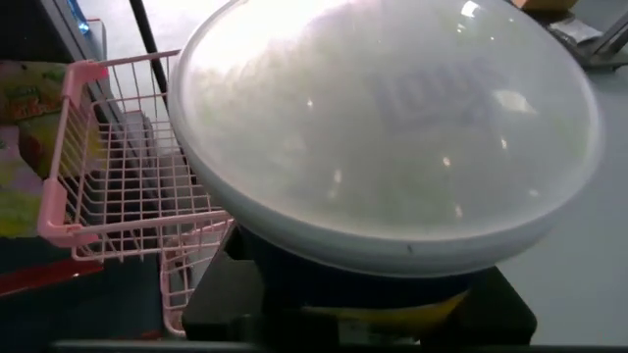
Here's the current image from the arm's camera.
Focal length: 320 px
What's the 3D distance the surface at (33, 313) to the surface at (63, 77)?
0.629 metres.
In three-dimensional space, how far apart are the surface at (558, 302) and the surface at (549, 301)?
0.038 metres.
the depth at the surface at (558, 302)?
1.189 metres.
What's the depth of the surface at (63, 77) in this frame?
0.524 metres.
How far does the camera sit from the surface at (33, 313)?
0.800 metres.
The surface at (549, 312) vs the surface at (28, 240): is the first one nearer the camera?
No.
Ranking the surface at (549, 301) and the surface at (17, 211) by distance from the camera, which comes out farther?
The surface at (549, 301).
